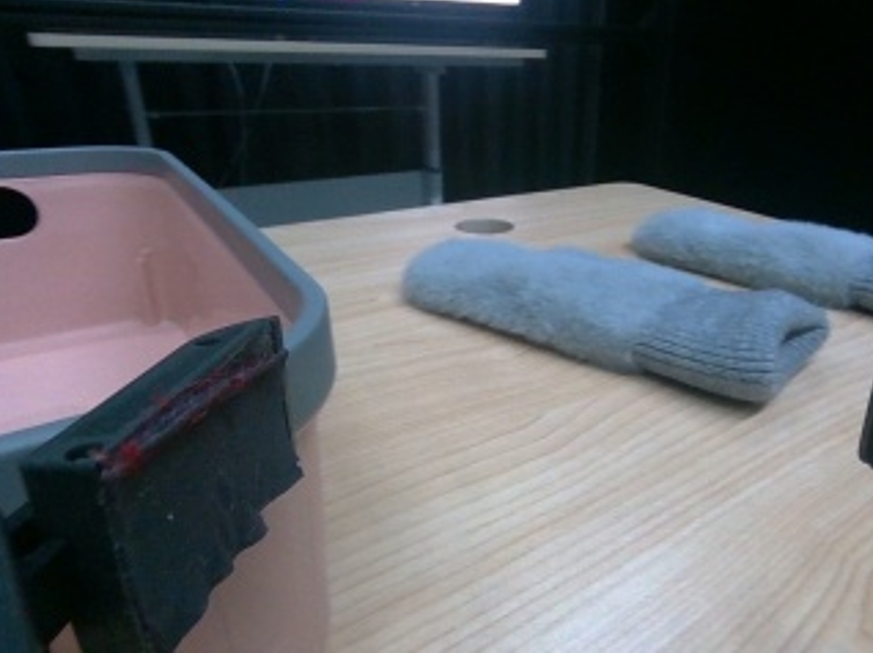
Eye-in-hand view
The longest visible dimension of the fluffy grey glove at [624, 314] is 0.213 meters.
